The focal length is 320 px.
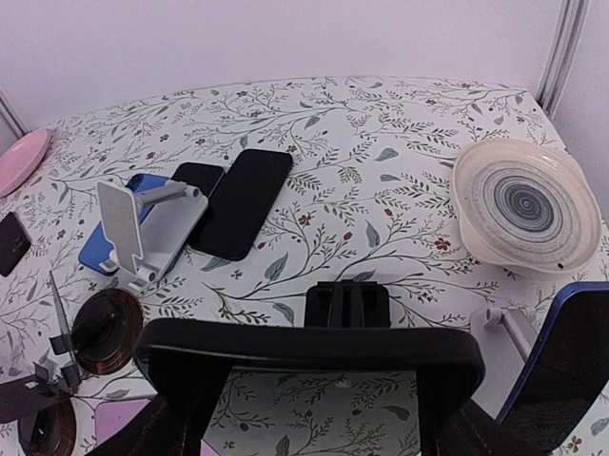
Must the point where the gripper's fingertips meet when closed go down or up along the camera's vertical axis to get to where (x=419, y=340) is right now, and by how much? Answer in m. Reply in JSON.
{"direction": "up", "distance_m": 0.032}

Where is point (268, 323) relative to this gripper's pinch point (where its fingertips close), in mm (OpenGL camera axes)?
(-33, -31, -174)

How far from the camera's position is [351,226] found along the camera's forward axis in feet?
1.038

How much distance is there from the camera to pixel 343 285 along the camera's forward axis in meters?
0.252

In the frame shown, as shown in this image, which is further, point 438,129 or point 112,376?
point 438,129

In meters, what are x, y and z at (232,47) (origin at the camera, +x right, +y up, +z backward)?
(-0.120, 0.295, -0.469)

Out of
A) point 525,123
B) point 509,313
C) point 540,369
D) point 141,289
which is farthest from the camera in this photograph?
point 525,123

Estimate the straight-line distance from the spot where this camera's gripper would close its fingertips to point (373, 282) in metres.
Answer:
0.177

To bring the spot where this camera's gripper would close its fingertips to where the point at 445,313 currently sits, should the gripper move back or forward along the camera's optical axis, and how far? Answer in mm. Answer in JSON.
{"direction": "forward", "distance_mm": 159}

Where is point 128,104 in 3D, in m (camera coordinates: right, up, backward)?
(-0.355, 0.243, -0.554)

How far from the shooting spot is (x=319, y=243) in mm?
310

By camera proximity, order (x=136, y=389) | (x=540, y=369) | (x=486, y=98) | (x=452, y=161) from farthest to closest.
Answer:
(x=486, y=98), (x=452, y=161), (x=136, y=389), (x=540, y=369)

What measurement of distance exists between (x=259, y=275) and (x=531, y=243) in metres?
0.267

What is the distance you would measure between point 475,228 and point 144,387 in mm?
340

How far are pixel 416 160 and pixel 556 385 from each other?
288 millimetres

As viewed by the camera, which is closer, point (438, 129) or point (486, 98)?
point (438, 129)

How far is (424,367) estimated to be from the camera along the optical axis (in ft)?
0.171

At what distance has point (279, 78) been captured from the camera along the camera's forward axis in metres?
0.512

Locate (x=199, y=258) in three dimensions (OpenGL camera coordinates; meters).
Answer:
(-0.108, -0.033, -0.315)

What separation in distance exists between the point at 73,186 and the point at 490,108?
0.659 meters

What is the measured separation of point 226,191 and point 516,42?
1.630ft

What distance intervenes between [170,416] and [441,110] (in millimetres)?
468

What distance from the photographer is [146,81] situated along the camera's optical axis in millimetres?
525

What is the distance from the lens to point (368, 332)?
0.056 metres

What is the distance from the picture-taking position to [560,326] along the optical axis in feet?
0.374

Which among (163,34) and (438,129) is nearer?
(438,129)

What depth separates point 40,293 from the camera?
311mm
